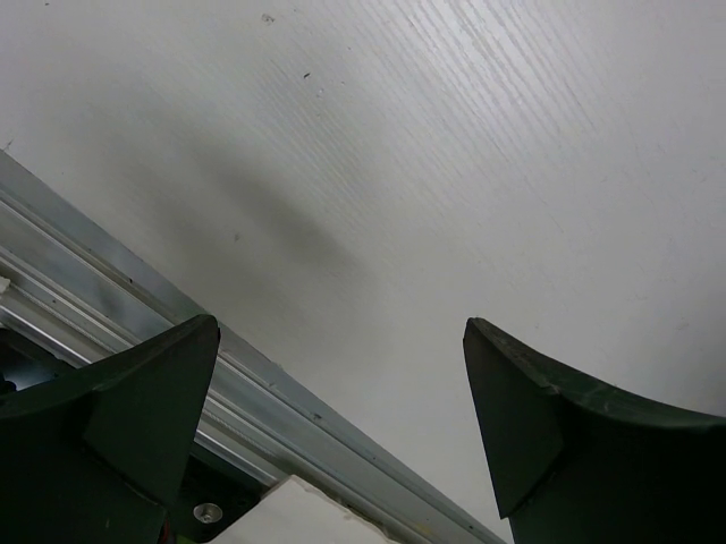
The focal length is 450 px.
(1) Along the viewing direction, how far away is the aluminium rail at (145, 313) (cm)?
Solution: 26.5 centimetres.
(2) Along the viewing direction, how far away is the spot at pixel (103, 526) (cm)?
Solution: 8.6 centimetres.
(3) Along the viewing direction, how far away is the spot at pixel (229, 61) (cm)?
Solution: 20.1 centimetres.
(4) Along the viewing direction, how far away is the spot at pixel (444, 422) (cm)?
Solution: 30.3 centimetres.
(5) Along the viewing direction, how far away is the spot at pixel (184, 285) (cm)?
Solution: 24.7 centimetres.
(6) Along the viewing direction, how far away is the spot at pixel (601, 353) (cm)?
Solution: 28.7 centimetres.
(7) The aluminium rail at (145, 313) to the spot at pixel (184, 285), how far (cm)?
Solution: 3.9 centimetres.
